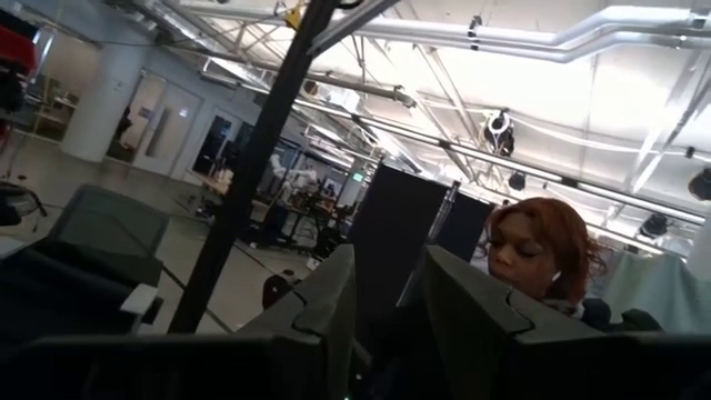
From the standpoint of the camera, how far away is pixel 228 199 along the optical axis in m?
0.577

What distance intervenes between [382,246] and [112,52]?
15.689ft

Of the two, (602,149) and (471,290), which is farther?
(602,149)

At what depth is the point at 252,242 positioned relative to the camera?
6.124 meters

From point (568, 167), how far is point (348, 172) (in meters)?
3.248

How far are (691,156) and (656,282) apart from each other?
9.060 feet

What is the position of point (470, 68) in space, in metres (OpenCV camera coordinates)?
(1.197, -1.436, 3.810)

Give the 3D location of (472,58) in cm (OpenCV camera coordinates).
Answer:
(116.1, -146.7, 362.1)

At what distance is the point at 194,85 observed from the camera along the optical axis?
18.112 feet

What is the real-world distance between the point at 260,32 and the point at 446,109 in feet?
8.711

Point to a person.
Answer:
(538, 261)

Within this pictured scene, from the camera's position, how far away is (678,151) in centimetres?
344.9

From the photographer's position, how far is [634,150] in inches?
148.34

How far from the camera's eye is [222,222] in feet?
1.898

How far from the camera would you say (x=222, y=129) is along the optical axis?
19.158ft

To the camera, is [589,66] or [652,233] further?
[652,233]

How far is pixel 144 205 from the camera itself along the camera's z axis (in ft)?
6.427

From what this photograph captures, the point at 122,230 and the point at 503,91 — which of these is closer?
the point at 122,230
